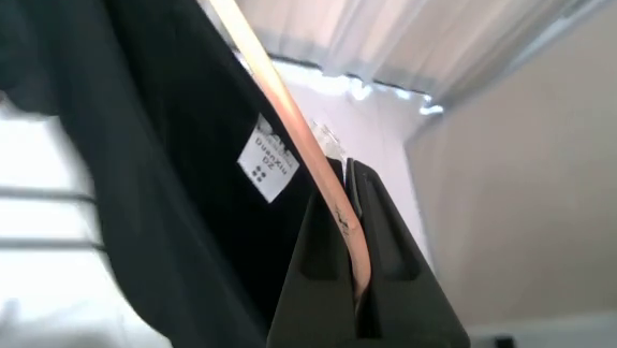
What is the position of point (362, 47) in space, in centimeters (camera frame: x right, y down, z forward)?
(21.2, -50.1, 138.3)

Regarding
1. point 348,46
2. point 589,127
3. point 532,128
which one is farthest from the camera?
point 348,46

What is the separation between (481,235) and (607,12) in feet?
2.29

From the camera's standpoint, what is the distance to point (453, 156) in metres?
1.28

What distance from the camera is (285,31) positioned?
133.2 centimetres

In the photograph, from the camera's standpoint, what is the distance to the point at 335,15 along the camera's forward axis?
4.179ft

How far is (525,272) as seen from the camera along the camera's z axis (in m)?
0.98

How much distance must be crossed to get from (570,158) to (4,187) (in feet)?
5.04

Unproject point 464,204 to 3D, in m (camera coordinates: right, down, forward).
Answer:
(0.542, 0.106, 1.199)

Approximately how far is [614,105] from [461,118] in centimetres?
47.7

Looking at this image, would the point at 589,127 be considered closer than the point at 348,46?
Yes

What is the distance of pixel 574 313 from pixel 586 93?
1.883 feet

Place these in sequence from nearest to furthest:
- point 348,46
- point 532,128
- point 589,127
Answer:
point 589,127 < point 532,128 < point 348,46

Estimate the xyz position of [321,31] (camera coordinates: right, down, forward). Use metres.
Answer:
(0.049, -0.545, 1.339)

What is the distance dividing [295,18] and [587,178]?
3.428 ft

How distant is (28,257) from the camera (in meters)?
0.90

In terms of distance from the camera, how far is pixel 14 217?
92.6cm

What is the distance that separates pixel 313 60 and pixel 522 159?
0.87 metres

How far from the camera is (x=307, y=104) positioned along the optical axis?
140.2cm

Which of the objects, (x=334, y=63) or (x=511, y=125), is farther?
(x=334, y=63)

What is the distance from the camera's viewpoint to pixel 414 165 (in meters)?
1.45

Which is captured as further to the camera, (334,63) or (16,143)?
(334,63)

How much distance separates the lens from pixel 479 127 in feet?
3.93
